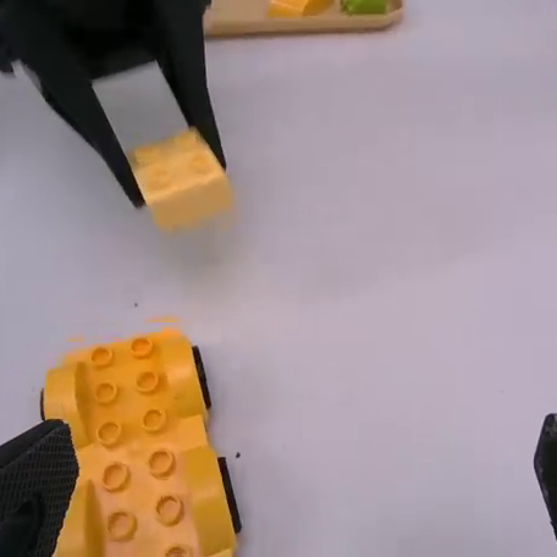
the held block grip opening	3.2cm
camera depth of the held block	18.5cm
